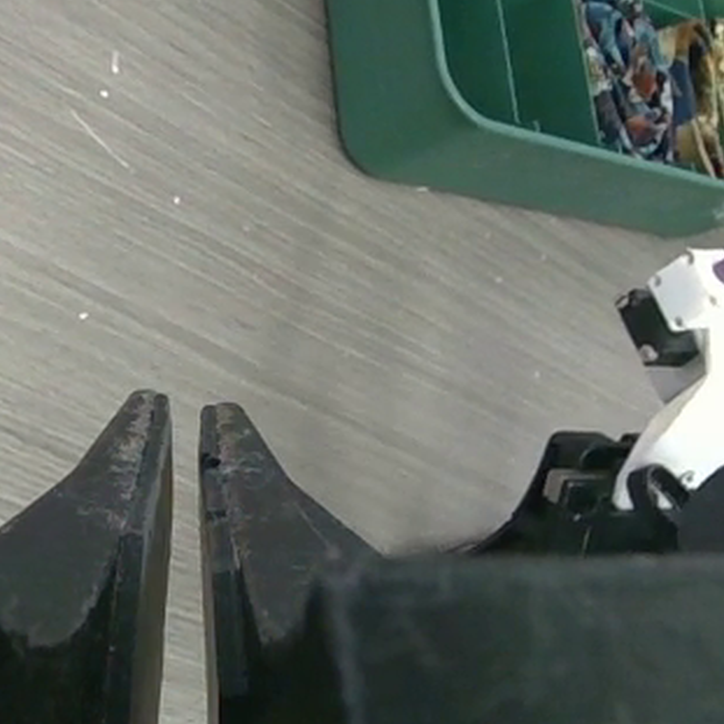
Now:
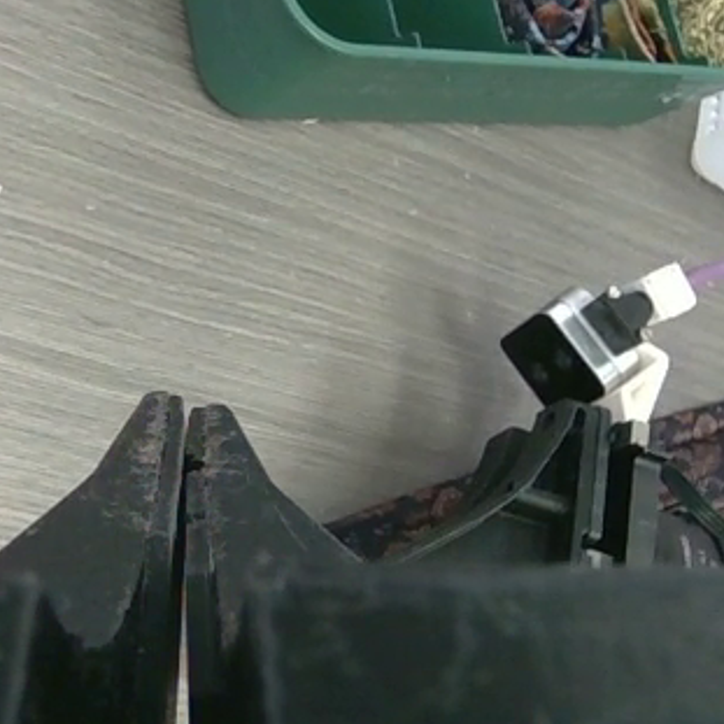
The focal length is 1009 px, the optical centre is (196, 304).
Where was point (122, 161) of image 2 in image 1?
[273, 195]
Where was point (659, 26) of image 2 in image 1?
[719, 152]
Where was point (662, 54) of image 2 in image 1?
[721, 175]
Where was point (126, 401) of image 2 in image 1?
[260, 394]
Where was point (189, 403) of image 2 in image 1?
[309, 406]
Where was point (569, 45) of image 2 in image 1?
[649, 154]
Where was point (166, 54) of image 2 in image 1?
[314, 114]
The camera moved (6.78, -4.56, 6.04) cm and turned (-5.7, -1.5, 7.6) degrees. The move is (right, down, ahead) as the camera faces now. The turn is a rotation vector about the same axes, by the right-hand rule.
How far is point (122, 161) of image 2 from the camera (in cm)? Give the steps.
In image 1: (273, 195)
Lens distortion: small
Without the rotation = (273, 195) rotated by (5.7, 1.5, -7.6) degrees = (279, 81)
Shift in x = 279 - 122 = 157 px
Pixels from centre = 279 - 196 = 83 px
Depth = (focal length · move right - pixels from centre · move ahead) / shift = (1009 · 6.78 - 83 · 6.04) / 157 = (6841.02 - 501.32) / 157 = 6339.7 / 157 = 40.4 cm
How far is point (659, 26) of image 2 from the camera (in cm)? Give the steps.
In image 1: (719, 152)
Lens distortion: small
Without the rotation = (719, 152) rotated by (5.7, 1.5, -7.6) degrees = (733, -28)
Shift in x = 733 - 659 = 74 px
Pixels from centre = 733 - 196 = 537 px
Depth = (focal length · move right - pixels from centre · move ahead) / shift = (1009 · 6.78 - 537 · 6.04) / 74 = (6841.02 - 3243.48) / 74 = 3597.54 / 74 = 48.6 cm
